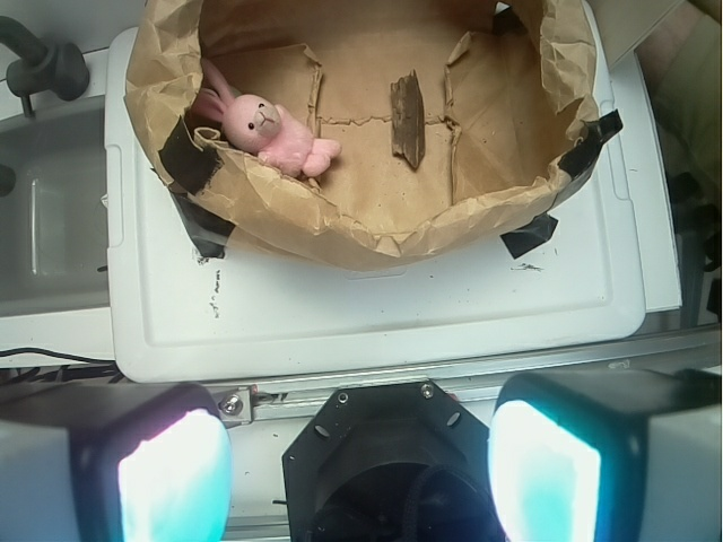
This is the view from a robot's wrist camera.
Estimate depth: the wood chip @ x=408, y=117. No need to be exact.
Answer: 28 cm
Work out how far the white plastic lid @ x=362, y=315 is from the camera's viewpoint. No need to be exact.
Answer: 28 cm
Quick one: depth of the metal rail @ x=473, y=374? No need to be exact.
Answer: 28 cm
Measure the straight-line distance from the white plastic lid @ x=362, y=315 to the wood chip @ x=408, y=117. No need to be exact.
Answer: 15 cm
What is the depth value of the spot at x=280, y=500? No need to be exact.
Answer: 29 cm
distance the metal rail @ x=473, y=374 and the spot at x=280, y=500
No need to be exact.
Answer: 18 cm
